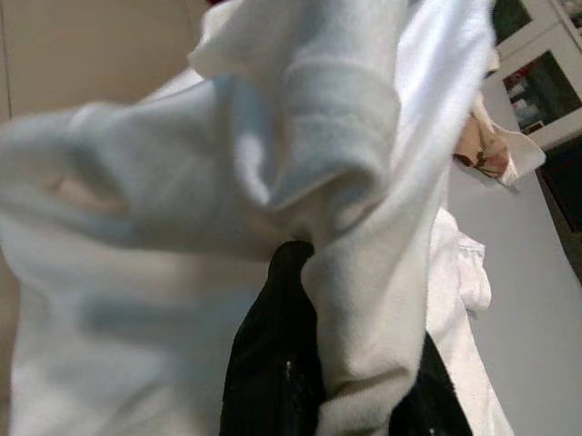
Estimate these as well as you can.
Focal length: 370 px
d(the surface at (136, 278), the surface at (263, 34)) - 79 millimetres
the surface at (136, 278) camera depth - 109 millimetres
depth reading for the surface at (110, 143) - 80 millimetres
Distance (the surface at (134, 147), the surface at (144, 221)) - 25 millimetres
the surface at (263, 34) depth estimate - 65 millimetres
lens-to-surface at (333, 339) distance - 56 millimetres
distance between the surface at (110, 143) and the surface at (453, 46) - 81 millimetres
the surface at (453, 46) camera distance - 85 millimetres
